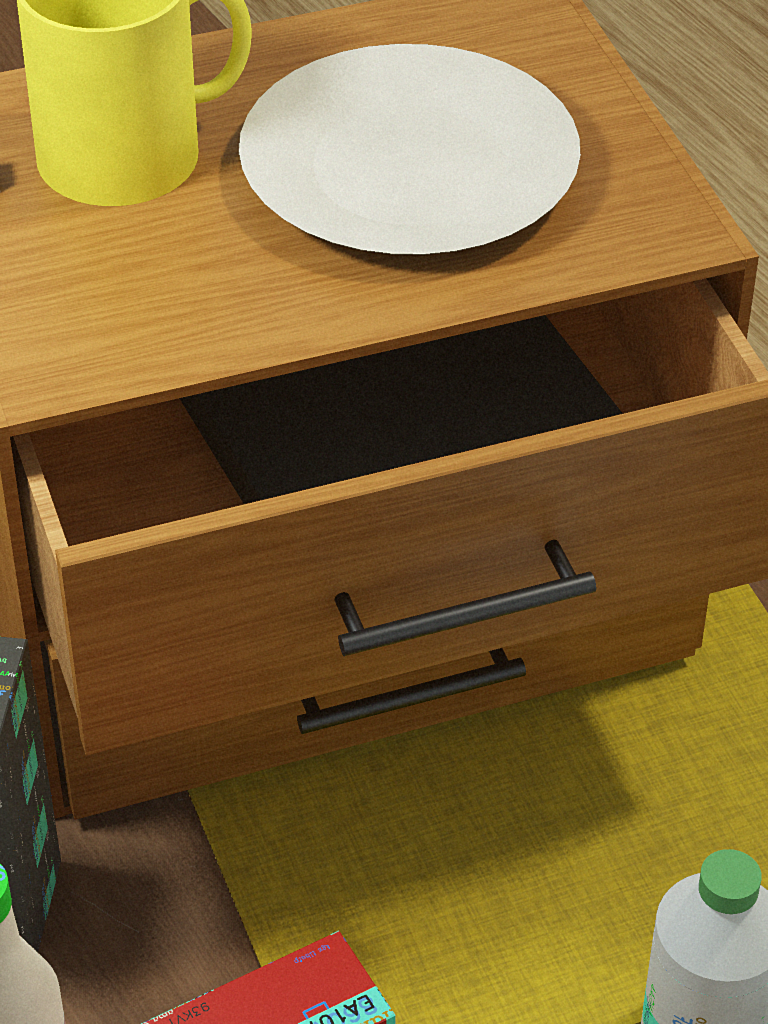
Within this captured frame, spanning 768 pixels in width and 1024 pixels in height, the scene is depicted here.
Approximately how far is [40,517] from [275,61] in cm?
34.5

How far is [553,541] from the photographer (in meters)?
1.25

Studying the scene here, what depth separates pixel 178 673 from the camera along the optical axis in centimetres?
122.9

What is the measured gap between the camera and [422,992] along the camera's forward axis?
1341mm

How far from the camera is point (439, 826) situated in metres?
1.42

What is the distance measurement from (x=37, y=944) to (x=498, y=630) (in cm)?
31.3

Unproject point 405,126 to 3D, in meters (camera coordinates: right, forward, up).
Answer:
(0.012, 1.361, 0.213)

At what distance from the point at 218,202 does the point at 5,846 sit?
0.36 metres

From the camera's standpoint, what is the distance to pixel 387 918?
4.510 feet

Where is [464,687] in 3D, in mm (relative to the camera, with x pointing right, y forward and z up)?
(45, 1386, -99)

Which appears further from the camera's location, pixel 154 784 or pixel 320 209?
pixel 154 784

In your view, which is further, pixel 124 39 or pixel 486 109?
pixel 486 109

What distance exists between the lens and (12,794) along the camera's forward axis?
126.1 cm

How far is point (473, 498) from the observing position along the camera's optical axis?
1211 mm

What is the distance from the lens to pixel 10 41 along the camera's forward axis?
6.418 ft

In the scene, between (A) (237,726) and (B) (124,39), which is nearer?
(B) (124,39)

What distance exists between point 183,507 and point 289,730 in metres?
0.15
